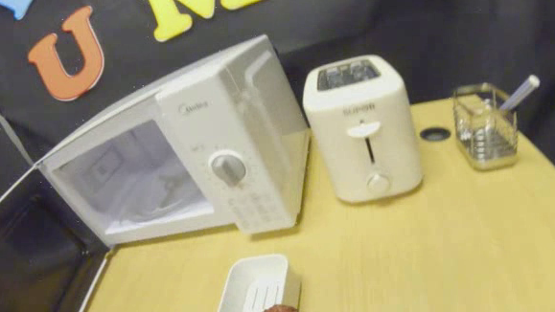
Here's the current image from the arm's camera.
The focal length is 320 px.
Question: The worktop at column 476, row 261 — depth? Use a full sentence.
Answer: From where the picture was taken, the worktop at column 476, row 261 is about 25.7 cm away.

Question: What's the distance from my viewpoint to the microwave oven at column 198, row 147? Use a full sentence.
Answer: From the viewpoint of this photo, the microwave oven at column 198, row 147 is 34.9 cm away.

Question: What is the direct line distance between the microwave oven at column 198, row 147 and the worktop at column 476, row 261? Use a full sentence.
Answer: The vector from the microwave oven at column 198, row 147 to the worktop at column 476, row 261 has a length of 34.0 cm.

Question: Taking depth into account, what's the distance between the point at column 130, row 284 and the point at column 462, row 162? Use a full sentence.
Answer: The vector from the point at column 130, row 284 to the point at column 462, row 162 has a length of 58.0 cm.

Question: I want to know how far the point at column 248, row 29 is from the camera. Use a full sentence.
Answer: In this image, the depth of the point at column 248, row 29 is roughly 72.9 cm.

